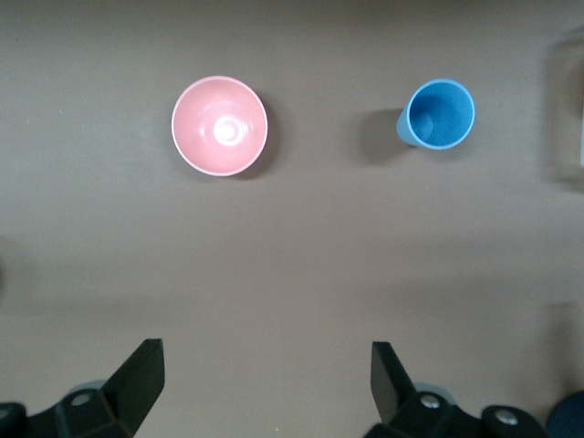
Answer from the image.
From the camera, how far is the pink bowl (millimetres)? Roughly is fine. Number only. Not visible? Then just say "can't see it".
533
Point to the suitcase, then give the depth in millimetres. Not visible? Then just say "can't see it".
can't see it
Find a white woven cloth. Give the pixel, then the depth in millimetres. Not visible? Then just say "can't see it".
can't see it
